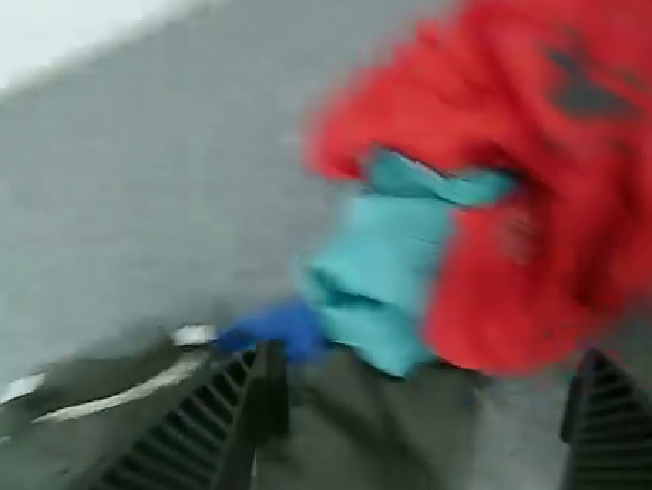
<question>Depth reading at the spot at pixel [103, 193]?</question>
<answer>42.4 cm</answer>
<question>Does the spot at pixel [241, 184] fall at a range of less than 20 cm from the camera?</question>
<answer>no</answer>
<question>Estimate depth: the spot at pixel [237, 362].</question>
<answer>12.2 cm</answer>
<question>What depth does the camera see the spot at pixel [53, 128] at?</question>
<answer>46.0 cm</answer>
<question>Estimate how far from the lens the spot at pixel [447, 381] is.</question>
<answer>29.5 cm</answer>
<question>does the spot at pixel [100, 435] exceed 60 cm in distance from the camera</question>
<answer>no</answer>
